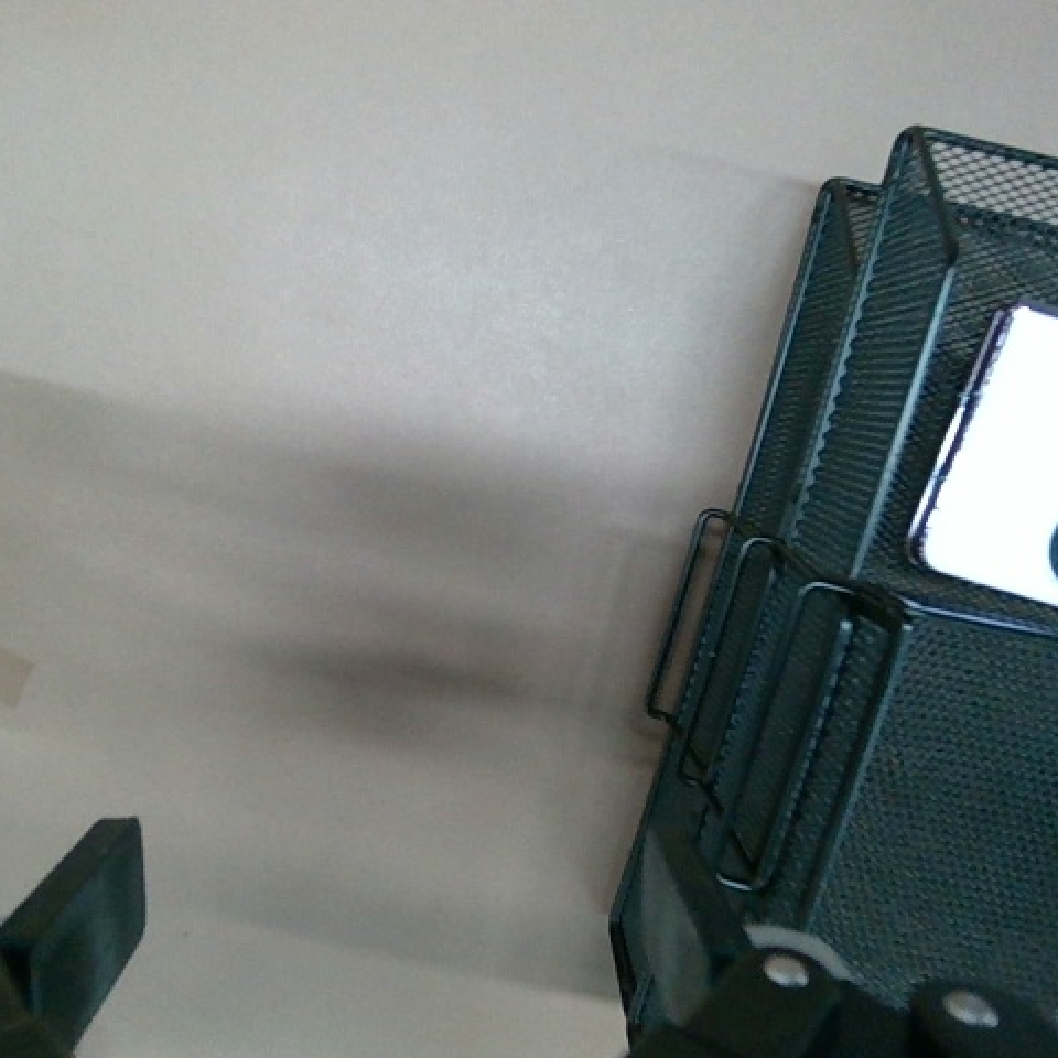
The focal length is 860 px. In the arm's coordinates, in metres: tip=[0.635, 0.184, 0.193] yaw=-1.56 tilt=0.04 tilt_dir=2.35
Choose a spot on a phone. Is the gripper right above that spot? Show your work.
Phone: pixel (1037, 508)
Where the gripper would land: (440, 606)
Error right in the image ≈ 0.192 m
Error up in the image ≈ 0.049 m
Image right, in the arm's axes = (cos(yaw), sin(yaw)) = (cos(-1.56), sin(-1.56)) = (0.011, -1.000)
Image up, in the arm's axes = (-sin(yaw), cos(yaw)) = (1.000, 0.011)
Move = error right * image right + error up * image up = 0.192 * (0.011, -1.000) + 0.049 * (1.000, 0.011) = (0.051, -0.191) m
Goal = tip + move = (0.635, 0.184) + (0.051, -0.191) = (0.686, -0.007) m
Length of the move = sqrt(0.051^2 + (-0.191)^2) = 0.198 m
Lined up (within 0.02 m)? 0.198 >= 0.02, so no
